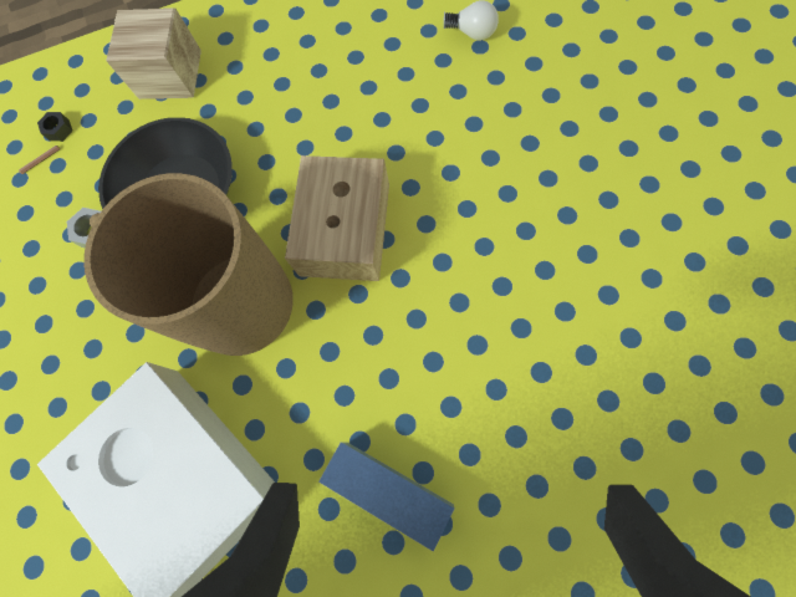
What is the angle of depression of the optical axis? 73°
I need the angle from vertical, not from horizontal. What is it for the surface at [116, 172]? 33°
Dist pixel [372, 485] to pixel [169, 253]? 7.2 inches
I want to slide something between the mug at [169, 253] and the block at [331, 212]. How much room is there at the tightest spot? 0.2 inches
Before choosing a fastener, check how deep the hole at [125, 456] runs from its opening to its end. 0.2 inches
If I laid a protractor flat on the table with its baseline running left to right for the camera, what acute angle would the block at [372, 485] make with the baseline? 29°
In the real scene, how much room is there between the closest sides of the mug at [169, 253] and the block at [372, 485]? 3.2 inches
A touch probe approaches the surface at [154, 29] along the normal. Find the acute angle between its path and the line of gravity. 0°
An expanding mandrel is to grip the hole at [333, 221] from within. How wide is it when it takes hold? 0.4 inches
